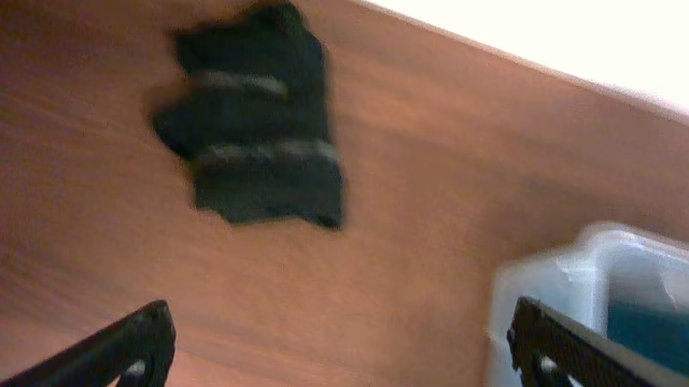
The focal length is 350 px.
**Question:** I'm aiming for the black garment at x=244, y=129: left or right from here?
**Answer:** left

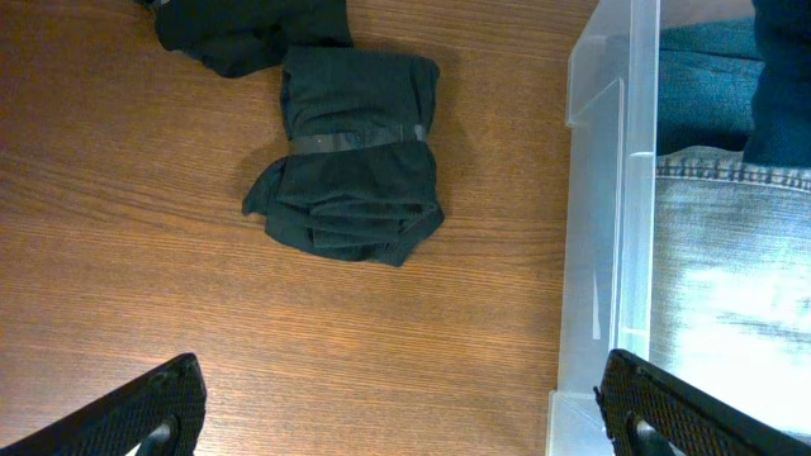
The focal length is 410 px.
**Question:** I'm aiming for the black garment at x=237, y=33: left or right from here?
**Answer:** left

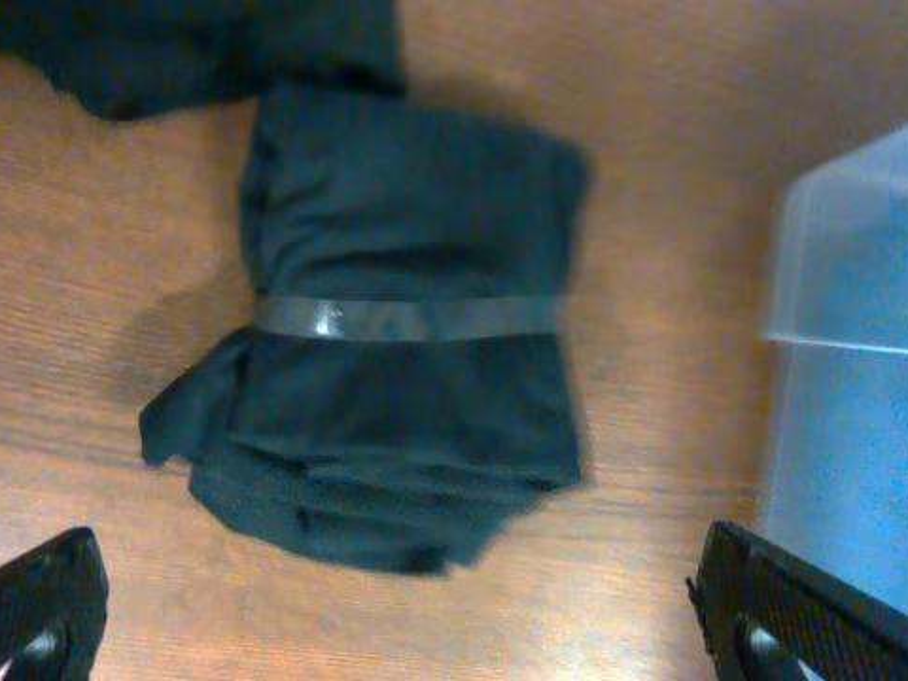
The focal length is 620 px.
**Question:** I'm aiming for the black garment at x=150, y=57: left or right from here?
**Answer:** left

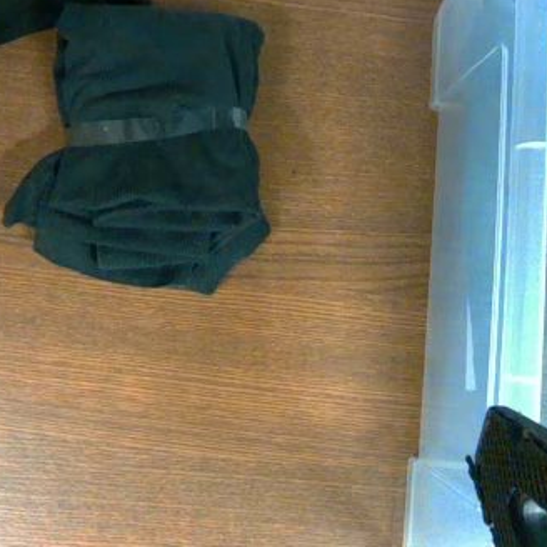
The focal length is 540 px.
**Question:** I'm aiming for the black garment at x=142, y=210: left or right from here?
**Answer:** left

